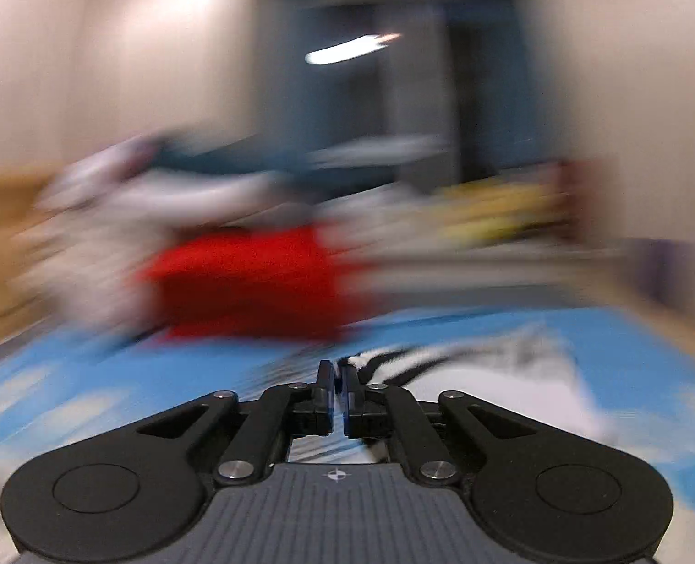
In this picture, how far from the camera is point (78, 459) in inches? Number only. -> 1.8
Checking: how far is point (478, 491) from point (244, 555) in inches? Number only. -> 1.6
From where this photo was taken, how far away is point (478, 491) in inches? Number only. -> 1.9
